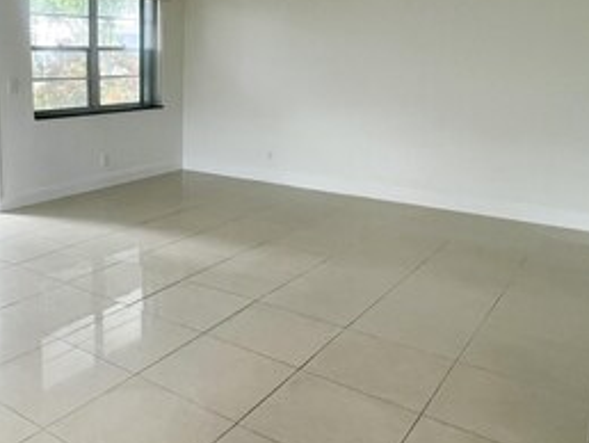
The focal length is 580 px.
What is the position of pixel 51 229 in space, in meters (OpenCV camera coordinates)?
(-1.90, 0.06, 4.22)

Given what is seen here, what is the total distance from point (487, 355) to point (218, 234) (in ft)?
6.75

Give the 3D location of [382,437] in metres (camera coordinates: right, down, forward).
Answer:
(0.26, 0.74, 2.28)

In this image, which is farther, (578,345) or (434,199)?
(434,199)

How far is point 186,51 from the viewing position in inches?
249

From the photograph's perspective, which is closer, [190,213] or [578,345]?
[578,345]

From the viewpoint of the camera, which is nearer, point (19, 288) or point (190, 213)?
point (19, 288)

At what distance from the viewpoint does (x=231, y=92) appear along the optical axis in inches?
245

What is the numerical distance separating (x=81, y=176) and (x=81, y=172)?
5 centimetres

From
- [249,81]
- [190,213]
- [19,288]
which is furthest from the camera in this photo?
[249,81]

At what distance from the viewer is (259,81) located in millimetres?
6070

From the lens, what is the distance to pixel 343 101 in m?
5.76

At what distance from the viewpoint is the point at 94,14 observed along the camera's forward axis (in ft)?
17.1

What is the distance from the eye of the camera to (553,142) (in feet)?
16.8

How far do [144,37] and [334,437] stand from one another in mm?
4952

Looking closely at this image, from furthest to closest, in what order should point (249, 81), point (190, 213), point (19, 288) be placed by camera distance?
point (249, 81) > point (190, 213) > point (19, 288)

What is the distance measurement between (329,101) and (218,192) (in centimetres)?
139

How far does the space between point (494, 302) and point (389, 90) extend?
255 cm

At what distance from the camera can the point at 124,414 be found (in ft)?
7.11

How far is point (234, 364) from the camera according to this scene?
2.62 meters

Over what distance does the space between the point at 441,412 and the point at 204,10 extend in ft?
16.3

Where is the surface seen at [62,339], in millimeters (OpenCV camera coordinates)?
(-1114, 558, 2633)

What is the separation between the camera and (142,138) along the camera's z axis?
6018 millimetres
